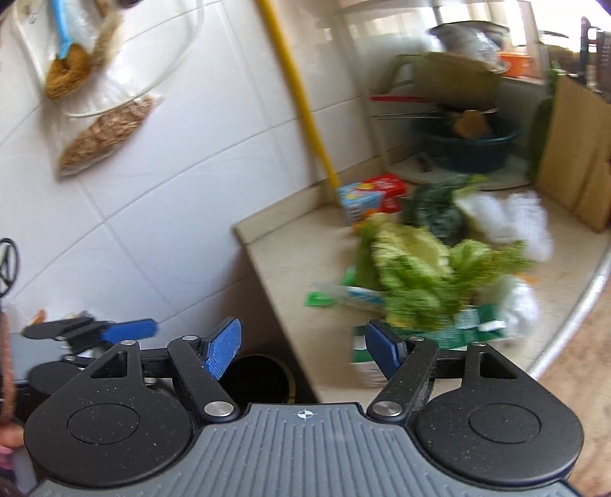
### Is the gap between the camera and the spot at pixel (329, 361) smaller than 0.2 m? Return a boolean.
false

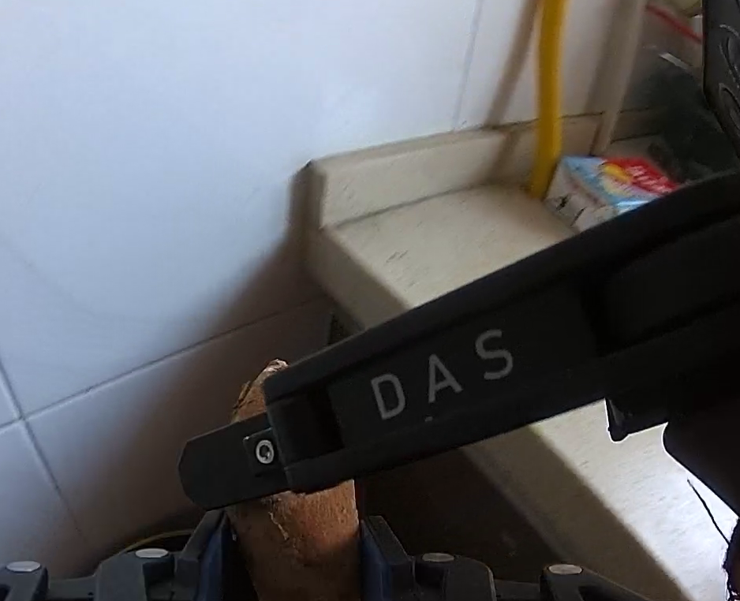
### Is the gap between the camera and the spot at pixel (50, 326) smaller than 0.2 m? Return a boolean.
false

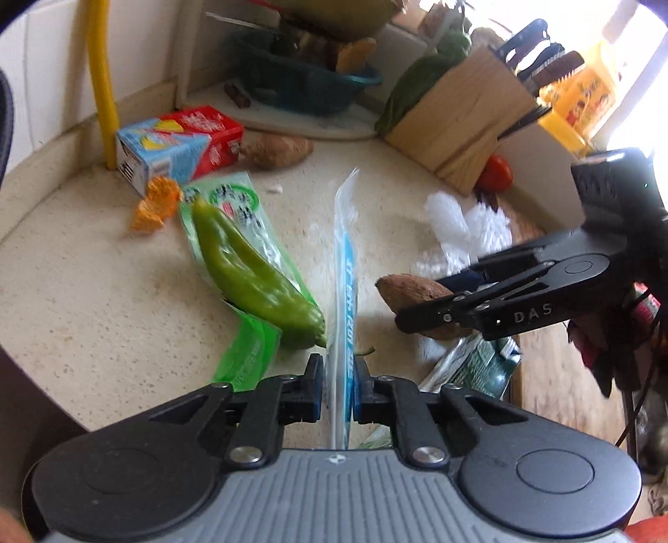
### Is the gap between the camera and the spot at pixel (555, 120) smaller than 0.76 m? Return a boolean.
true

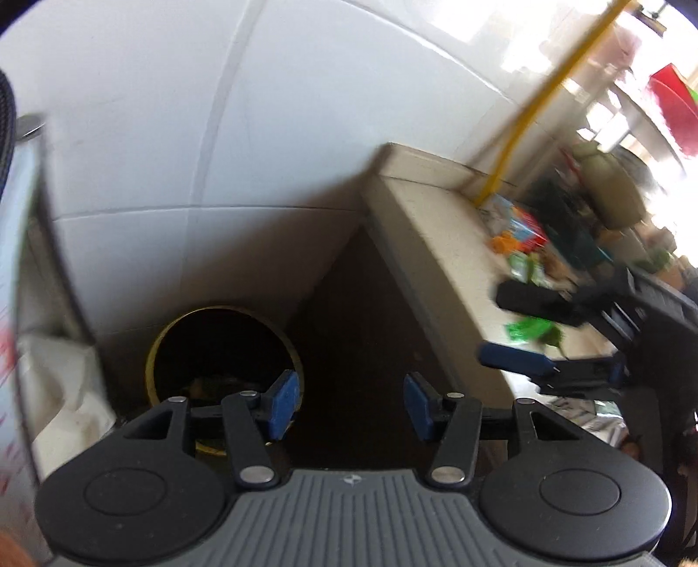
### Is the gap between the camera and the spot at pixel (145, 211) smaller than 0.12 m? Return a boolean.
false

